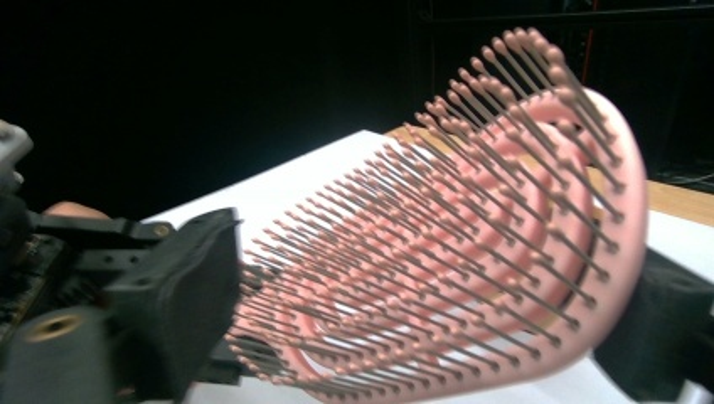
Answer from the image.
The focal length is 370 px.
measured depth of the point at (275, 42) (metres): 1.1
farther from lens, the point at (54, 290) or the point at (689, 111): point at (689, 111)
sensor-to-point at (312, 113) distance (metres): 1.3
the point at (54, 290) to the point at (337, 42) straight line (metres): 1.3
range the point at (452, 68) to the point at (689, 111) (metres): 0.9
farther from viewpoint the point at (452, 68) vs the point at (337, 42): point at (452, 68)
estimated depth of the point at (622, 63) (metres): 1.5
